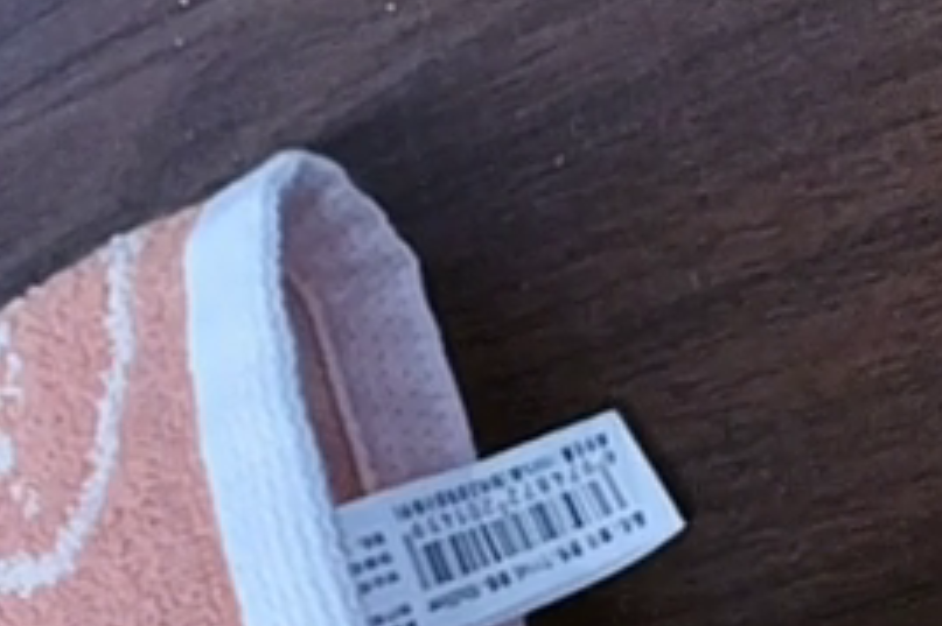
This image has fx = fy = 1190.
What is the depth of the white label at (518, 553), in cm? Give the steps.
True size ≈ 1.6 cm
Edges: (485, 459), (537, 607)
Size in pixels = √((537 − 485)² + (607 − 459)²) = 157 px
Distance = focal length × true size / size in pixels = 1190 × 1.6 / 157 = 12.1 cm
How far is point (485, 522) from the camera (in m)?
0.12
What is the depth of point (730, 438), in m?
0.12
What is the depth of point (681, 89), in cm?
13.0
